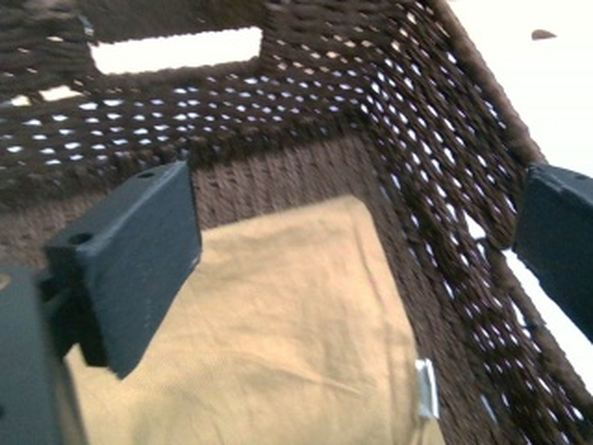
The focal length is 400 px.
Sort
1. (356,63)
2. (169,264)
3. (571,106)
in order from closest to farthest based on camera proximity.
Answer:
(169,264) → (356,63) → (571,106)

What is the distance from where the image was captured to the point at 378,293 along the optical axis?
0.686 ft

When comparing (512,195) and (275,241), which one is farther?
(275,241)

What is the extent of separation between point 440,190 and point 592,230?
0.165 meters

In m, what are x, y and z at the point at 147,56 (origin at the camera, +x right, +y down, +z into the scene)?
(-0.106, -0.119, 0.296)

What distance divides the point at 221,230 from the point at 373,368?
0.346 feet

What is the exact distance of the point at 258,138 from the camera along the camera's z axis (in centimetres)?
28.3

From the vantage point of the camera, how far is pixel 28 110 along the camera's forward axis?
20.0 centimetres

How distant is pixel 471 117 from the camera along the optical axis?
0.200 m

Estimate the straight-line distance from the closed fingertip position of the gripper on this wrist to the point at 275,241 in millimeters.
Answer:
119

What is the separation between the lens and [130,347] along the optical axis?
8.0cm

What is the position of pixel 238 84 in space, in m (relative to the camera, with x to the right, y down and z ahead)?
(-0.033, -0.080, 0.237)

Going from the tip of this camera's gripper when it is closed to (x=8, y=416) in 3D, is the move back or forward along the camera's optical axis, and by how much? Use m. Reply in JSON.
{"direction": "back", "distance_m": 0.062}

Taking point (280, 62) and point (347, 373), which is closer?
point (347, 373)

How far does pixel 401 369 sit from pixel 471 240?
0.261 feet

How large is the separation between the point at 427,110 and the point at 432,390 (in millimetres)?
151

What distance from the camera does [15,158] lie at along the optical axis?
0.222m

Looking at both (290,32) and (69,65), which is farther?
(290,32)

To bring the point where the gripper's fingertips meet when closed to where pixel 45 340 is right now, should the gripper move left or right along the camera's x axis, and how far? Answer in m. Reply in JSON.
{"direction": "left", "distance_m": 0.046}

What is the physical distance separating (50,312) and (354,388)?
15.8 cm

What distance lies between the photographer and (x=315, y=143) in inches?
11.49

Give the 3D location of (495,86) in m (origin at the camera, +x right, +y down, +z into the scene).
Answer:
(0.095, -0.065, 0.185)

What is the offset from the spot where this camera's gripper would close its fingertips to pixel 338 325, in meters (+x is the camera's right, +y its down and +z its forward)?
(0.008, 0.057, 0.098)

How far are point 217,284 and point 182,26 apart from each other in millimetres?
125

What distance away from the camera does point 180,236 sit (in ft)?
0.311

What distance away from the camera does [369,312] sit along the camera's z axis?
205 millimetres

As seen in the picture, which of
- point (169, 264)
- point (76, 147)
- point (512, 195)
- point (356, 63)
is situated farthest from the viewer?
point (356, 63)
